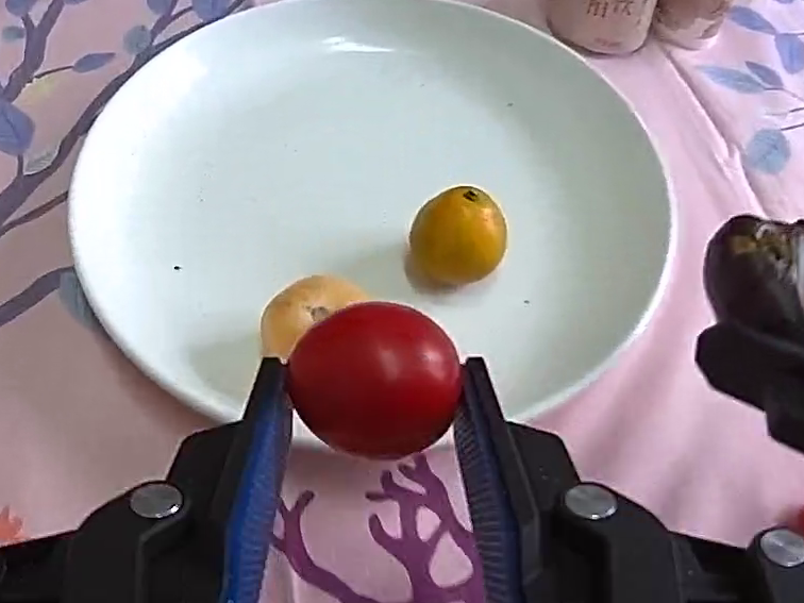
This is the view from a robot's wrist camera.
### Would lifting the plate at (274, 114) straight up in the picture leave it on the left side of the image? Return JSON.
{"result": "yes"}

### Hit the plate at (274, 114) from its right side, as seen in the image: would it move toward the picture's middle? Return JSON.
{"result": "no"}

